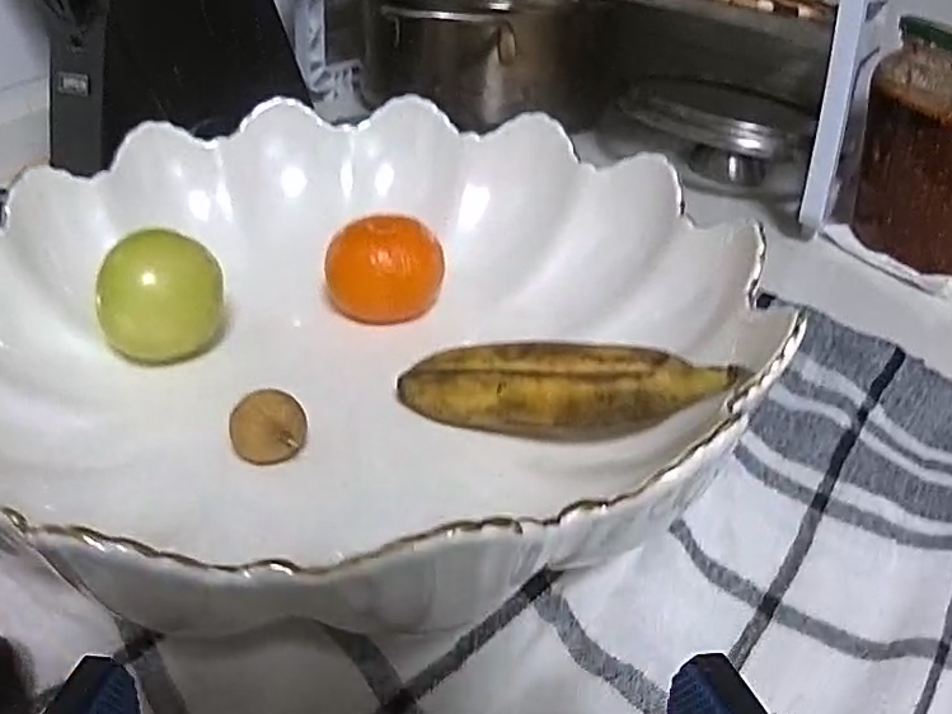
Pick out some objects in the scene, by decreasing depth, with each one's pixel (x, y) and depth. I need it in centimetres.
1. orange fruit: [380, 269]; 28.5 cm
2. green apple: [159, 294]; 25.8 cm
3. brown banana: [543, 390]; 22.7 cm

